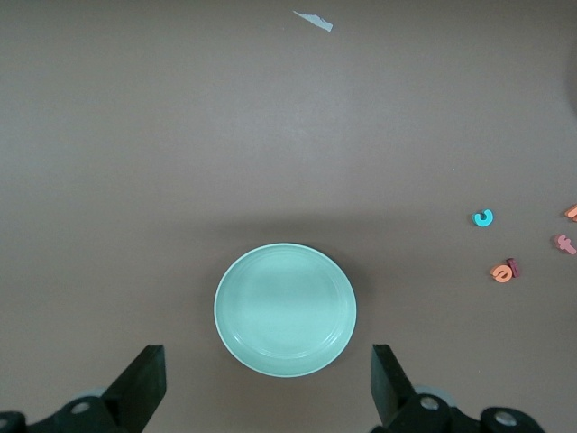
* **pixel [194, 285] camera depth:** 50.8 centimeters.
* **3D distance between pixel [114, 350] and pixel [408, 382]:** 53.2 centimeters.
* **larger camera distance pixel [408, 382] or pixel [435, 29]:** Pixel [435, 29].
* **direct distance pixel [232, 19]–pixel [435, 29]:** 26.3 centimeters.
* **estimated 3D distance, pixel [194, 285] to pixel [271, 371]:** 16.6 centimeters.
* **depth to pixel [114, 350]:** 52.7 centimeters.
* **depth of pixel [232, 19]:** 45.0 centimeters.
